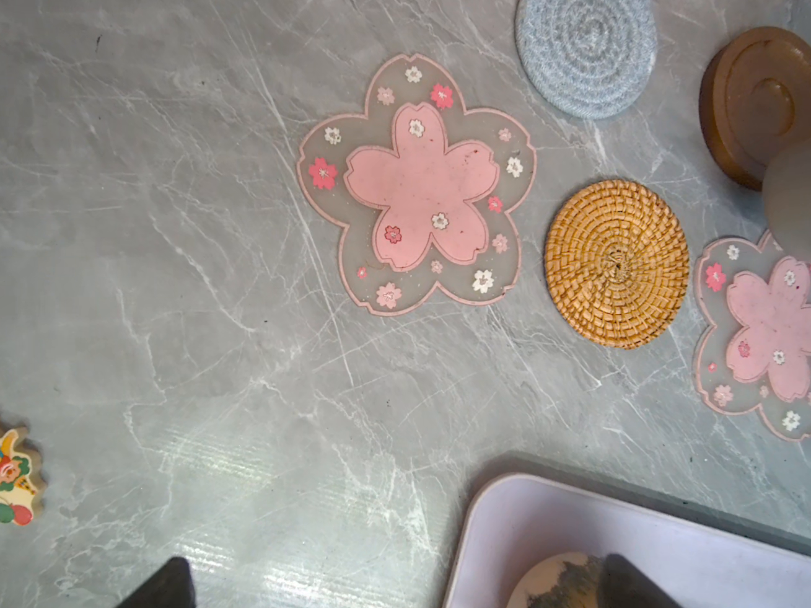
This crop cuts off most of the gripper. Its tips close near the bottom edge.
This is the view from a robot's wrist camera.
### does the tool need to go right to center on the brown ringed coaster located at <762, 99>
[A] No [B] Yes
B

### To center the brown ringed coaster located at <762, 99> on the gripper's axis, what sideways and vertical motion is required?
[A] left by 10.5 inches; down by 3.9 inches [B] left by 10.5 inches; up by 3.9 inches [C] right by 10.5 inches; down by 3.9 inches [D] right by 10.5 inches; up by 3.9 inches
D

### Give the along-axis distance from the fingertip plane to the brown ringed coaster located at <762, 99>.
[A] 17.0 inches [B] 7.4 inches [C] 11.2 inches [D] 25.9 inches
C

